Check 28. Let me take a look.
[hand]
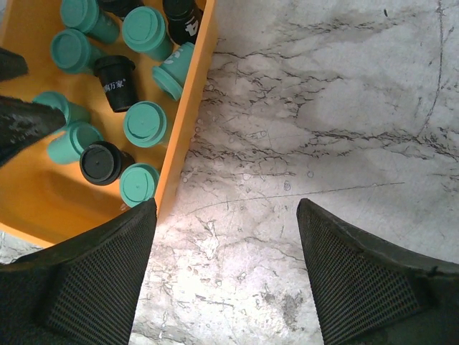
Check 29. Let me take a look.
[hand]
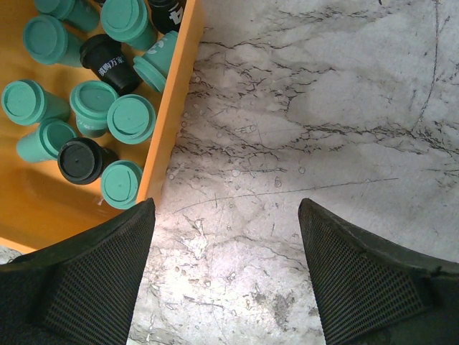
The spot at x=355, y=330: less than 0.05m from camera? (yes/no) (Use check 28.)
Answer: no
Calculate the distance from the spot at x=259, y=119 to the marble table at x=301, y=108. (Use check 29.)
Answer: 0.04m
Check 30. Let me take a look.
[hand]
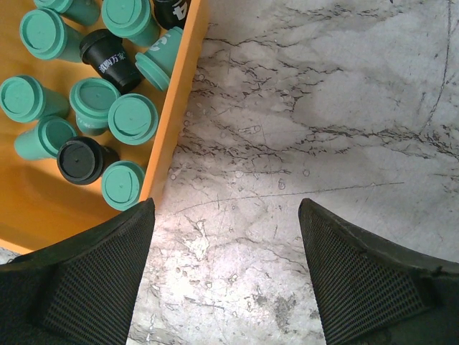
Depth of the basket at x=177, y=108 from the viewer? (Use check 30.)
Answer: 0.19m
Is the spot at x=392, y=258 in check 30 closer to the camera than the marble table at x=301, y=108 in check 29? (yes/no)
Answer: yes
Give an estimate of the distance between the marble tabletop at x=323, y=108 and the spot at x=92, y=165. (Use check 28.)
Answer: 0.20m
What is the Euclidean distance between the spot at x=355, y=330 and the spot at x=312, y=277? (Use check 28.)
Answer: 0.04m
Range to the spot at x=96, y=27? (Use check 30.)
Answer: 0.24m
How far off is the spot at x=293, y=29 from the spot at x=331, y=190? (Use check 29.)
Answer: 0.14m
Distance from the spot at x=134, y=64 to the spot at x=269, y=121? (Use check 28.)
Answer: 0.13m
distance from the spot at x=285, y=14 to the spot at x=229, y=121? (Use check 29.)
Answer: 0.10m
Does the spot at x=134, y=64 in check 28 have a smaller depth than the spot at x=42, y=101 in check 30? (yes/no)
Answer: no
